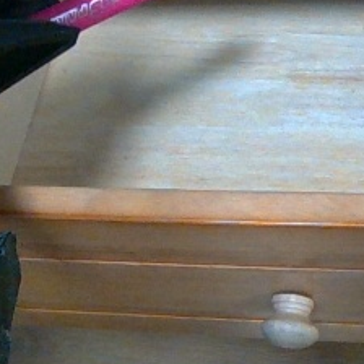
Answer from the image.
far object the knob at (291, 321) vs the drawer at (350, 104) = drawer
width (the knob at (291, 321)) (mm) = 20
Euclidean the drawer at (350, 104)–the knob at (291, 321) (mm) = 153
